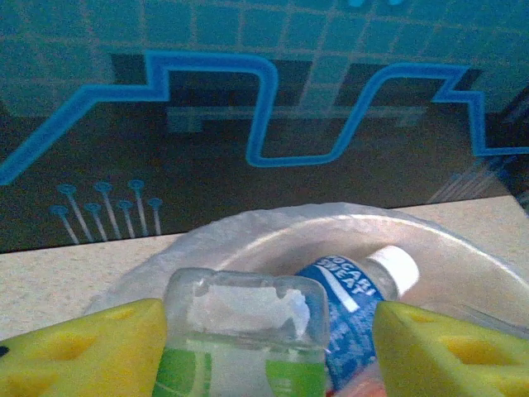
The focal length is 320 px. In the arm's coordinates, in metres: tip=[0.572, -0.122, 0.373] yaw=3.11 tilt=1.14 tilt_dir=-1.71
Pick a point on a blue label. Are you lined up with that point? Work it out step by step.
Blue label: at (353, 295)
Spot straight below the gripper: (265, 321)
Gap right in the picture ≈ 0.057 m
Gap up in the picture ≈ 0.032 m
Picture right, in the arm's axes = (cos(yaw), sin(yaw)) = (cos(3.11), sin(3.11)) = (-1.000, 0.032)
Picture up, in the arm's axes = (-sin(yaw), cos(yaw)) = (-0.032, -1.000)
Move = gap right × picture right + gap up × picture up = 0.057 × (-1.000, 0.032) + 0.032 × (-0.032, -1.000) = (-0.058, -0.030) m
Goal = tip + move = (0.572, -0.122) + (-0.058, -0.030) = (0.514, -0.152) m
Length of the move = √((-0.058)² + (-0.030)²) = 0.065 m
Lined up (within 0.02 m)? 0.065 ≥ 0.02, so no
